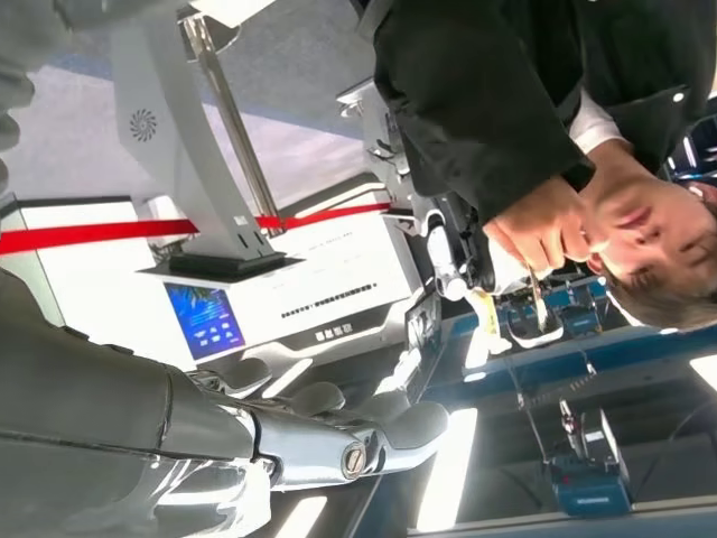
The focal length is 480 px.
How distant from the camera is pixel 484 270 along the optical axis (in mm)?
1984

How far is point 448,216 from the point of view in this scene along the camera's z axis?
198.9 centimetres

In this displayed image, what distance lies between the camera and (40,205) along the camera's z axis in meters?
3.087

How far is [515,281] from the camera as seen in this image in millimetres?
1997

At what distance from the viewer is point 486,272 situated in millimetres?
1982
